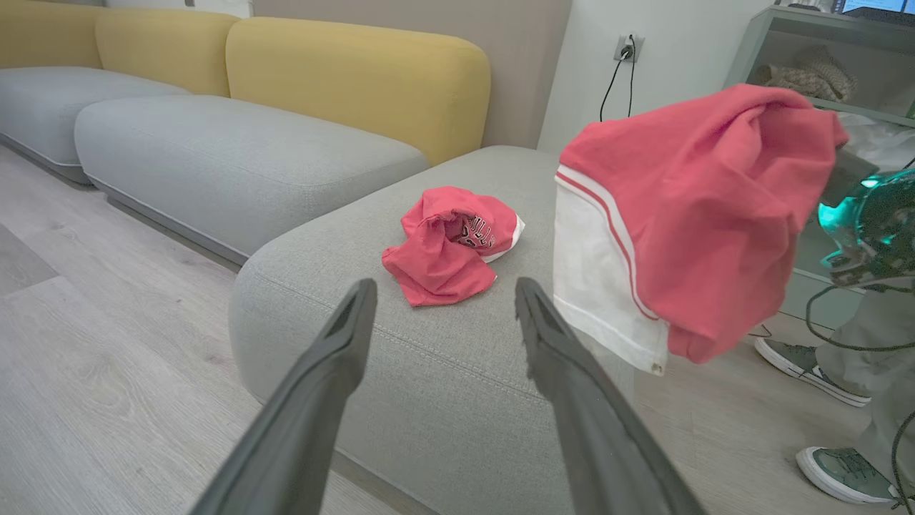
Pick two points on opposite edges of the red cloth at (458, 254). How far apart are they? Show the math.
Actual span ≈ 15.1 cm
Edge pixels: (401, 221), (495, 276)
Span in pixels = √((495 - 401)² + (276 - 221)²) = 109 px
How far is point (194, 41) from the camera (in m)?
1.504
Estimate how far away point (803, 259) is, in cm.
112.1
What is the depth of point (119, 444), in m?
0.549
